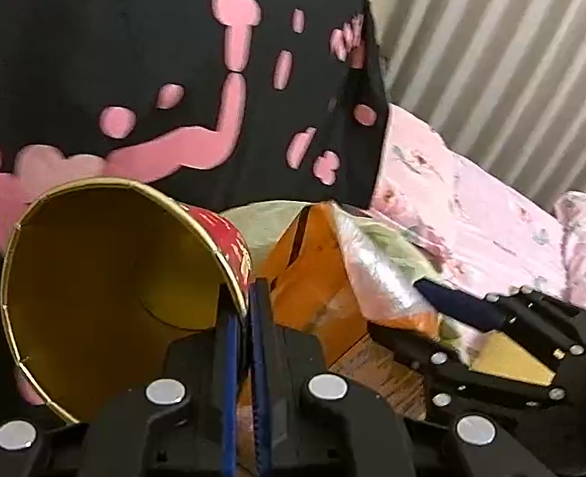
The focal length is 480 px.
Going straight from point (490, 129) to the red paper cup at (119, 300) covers 196 cm.
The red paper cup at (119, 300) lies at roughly 15 cm from the camera.
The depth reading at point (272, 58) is 41 cm.
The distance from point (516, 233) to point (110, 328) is 109 cm.
